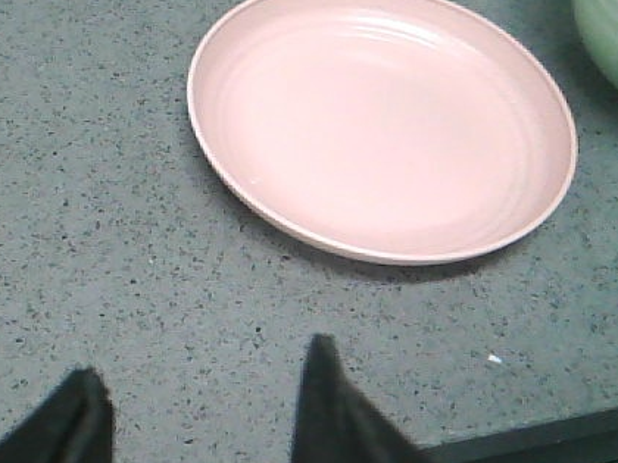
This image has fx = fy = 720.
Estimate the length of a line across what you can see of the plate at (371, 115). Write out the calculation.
Actual span ≈ 19.4 cm
Opposite edges: (194, 60), (568, 185)
Span in the image = sqrt((568 - 194)^2 + (185 - 60)^2) = 394 px
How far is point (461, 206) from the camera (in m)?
0.359
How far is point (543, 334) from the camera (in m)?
0.327
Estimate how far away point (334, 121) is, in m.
0.390
